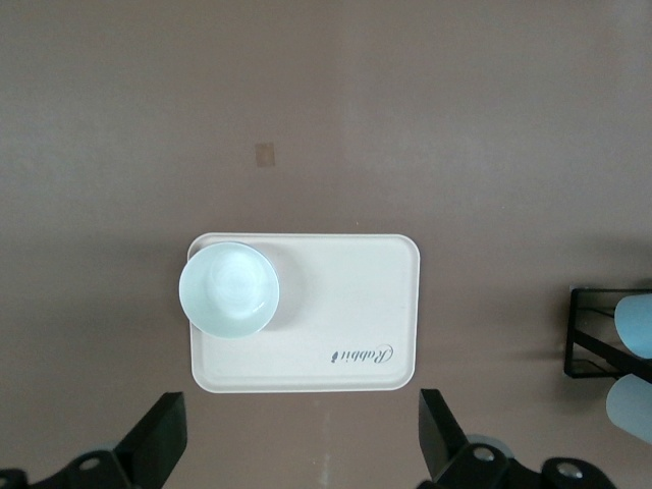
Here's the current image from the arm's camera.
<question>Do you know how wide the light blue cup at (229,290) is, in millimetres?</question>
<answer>I'd put it at 119 mm.</answer>
